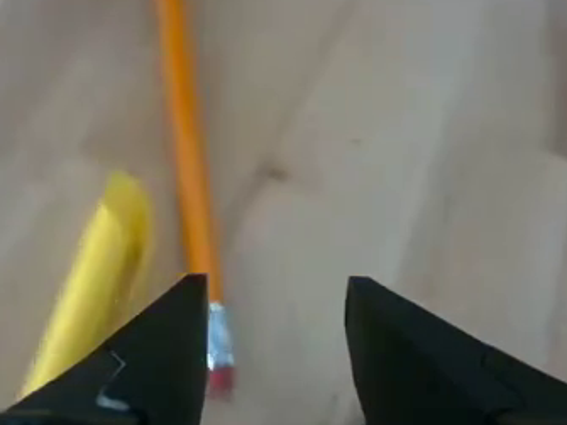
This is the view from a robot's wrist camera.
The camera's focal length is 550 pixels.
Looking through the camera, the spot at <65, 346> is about 118 mm away.
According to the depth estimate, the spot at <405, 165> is 166 mm from the camera.
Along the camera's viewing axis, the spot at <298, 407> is 133 mm out.
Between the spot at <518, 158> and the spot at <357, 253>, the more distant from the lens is the spot at <518, 158>.
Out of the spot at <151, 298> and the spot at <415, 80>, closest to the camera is the spot at <151, 298>.
